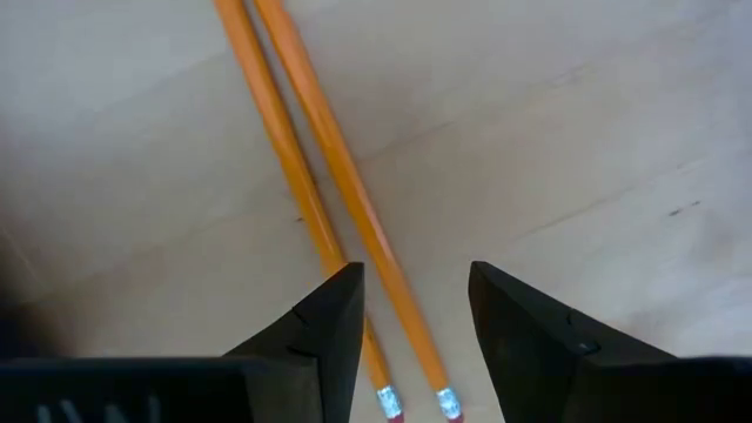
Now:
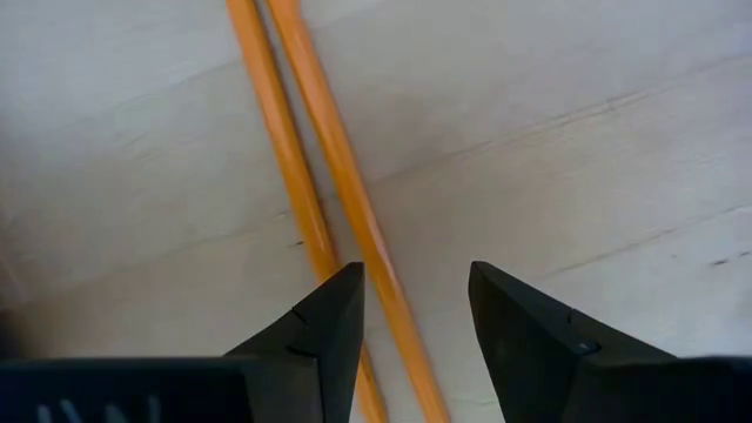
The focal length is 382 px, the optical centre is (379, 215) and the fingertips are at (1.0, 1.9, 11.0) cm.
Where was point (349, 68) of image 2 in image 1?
[332, 53]
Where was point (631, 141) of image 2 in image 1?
[593, 108]
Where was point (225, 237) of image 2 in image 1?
[229, 221]
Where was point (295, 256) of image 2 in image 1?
[296, 231]
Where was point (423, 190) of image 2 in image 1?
[409, 164]
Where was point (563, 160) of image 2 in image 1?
[534, 129]
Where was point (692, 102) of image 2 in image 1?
[645, 70]
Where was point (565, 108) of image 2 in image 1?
[532, 81]
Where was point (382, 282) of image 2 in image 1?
[378, 255]
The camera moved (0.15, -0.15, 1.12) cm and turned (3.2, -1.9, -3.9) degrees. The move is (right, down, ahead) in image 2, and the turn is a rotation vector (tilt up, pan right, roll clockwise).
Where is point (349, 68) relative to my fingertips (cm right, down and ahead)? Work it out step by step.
In image 1: (332, 53)
Lens distortion: small, but the shift is too small to rely on once the turn is undone
Depth ≈ 11.0 cm
Right of the camera = (x - centre x) × depth / focal length = (349 - 379) × 11.0 / 382 = -0.9 cm
Down from the camera = (y - centre y) × depth / focal length = (68 - 215) × 11.0 / 382 = -4.2 cm
From the fingertips = (right, down, depth) - fingertips = (-0.9, -4.2, 11.0) - (1.0, 1.9, 11.0) = (-1.9, -6.1, 0.0) cm
Would closing now pinch that exact spot? no
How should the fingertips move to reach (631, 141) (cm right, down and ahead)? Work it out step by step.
In image 1: (593, 108)
Lens distortion: small
Corrected for the turn = (593, 108) rotated by (-3.2, 1.9, 3.9) degrees = (613, 144)
Parallax in x = 613 - 631 = -18 px
Pixels from centre = 613 - 379 = 234 px
Depth = (focal length × move right - pixels from centre × move ahead) / parallax = (382 × 0.15 - 234 × 1.12) / (-18) = (57.3 - 262.08) / (-18) = -204.78 / (-18) = 11.4 cm
Right of the camera = (x - centre x) × depth / focal length = (631 - 379) × 11.4 / 382 = 7.5 cm
Down from the camera = (y - centre y) × depth / focal length = (141 - 215) × 11.4 / 382 = -2.2 cm
From the fingertips = (right, down, depth) - fingertips = (7.5, -2.2, 11.4) - (1.0, 1.9, 11.0) = (6.5, -4.1, 0.4) cm
Would closing now pinch that exact spot? no
